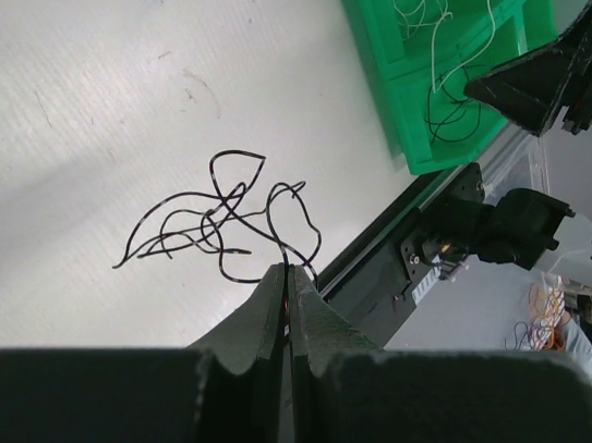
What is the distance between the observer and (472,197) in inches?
24.91

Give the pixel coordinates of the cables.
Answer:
(225,208)

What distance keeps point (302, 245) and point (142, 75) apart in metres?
0.23

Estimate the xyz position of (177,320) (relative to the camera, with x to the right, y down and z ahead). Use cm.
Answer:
(-10.4, 8.7, 37.3)

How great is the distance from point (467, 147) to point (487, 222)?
0.10 meters

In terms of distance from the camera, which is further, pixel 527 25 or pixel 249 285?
pixel 527 25

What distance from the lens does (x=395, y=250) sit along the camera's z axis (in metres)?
0.55

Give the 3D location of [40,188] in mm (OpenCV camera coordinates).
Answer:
(-174, -22, 287)

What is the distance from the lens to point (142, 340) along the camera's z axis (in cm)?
35.5

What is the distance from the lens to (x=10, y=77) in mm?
265

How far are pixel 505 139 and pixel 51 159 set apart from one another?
0.64 meters

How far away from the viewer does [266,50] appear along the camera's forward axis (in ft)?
1.24

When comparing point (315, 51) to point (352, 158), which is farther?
point (352, 158)

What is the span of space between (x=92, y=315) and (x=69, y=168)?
0.11 meters

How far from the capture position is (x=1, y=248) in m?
0.28

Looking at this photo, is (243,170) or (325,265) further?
(325,265)

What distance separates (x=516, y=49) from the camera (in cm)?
49.9

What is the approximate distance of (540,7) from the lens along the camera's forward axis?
0.60 meters
